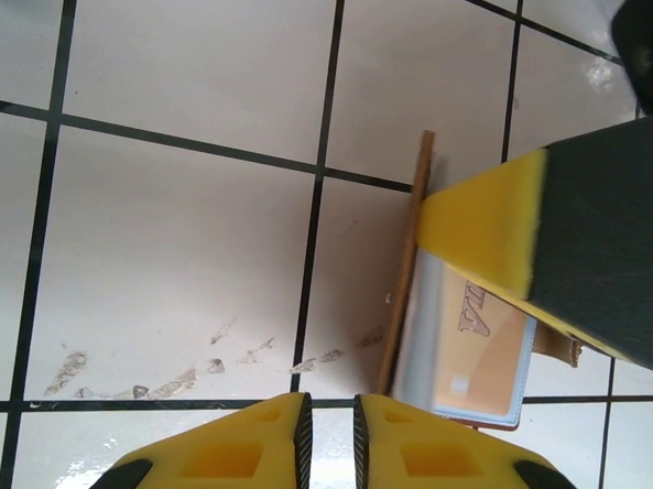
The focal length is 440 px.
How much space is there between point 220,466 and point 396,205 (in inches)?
6.01

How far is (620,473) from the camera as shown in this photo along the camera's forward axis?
0.854ft

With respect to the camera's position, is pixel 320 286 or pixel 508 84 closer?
pixel 320 286

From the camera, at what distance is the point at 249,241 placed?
177 millimetres

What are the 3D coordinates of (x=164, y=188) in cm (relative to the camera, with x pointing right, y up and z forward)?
(-6.1, 2.1, 16.5)

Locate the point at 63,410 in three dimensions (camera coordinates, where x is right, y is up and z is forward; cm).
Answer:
(-9.3, -5.9, 15.2)

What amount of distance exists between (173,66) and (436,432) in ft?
0.513

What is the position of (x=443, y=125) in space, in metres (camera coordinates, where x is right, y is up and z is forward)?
(0.057, 0.058, 0.212)

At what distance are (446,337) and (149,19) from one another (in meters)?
0.176

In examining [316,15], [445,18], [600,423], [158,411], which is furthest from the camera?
[600,423]

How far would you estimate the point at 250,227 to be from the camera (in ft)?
0.580

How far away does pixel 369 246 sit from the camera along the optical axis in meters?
0.197

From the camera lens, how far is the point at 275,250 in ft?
0.592

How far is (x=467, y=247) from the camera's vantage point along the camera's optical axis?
0.115m

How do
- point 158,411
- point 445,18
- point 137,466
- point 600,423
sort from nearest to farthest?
point 137,466 < point 158,411 < point 445,18 < point 600,423

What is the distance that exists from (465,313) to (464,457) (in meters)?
0.137

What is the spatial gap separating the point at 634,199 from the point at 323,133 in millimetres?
124

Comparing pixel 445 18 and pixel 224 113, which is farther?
pixel 445 18

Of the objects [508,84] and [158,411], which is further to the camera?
[508,84]

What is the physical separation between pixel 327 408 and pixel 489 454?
0.133 m

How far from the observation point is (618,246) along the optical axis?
0.092 meters

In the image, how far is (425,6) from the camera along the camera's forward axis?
20.8 cm

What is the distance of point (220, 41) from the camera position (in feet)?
0.565
